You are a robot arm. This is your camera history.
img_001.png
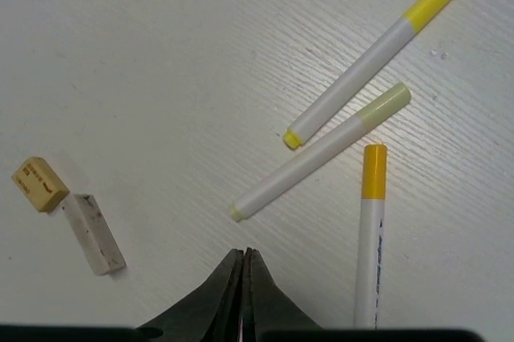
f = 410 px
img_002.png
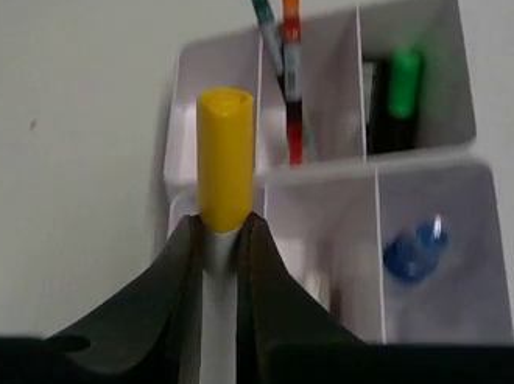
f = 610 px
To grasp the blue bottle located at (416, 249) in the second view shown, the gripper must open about 0.02 m.
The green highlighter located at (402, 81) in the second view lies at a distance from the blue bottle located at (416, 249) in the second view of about 0.12 m.
